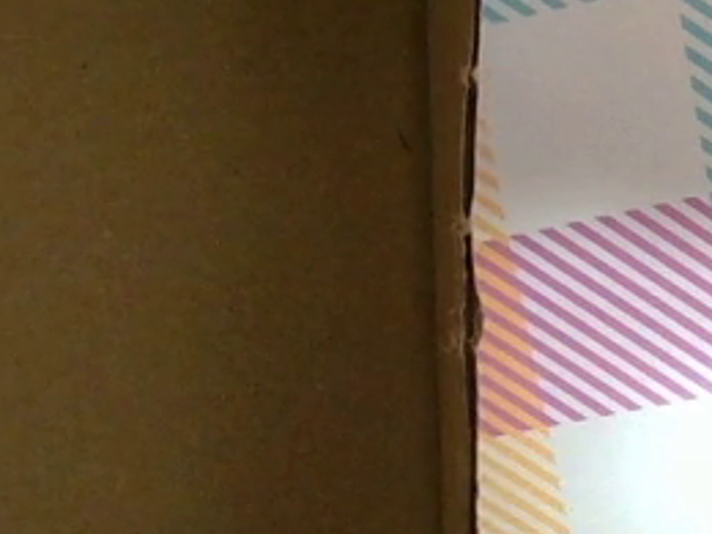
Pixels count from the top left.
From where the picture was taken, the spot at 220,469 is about 13 cm away.
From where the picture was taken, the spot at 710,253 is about 46 cm away.
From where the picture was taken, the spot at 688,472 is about 47 cm away.
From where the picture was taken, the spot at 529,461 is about 48 cm away.
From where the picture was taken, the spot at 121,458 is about 14 cm away.
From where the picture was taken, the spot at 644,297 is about 47 cm away.
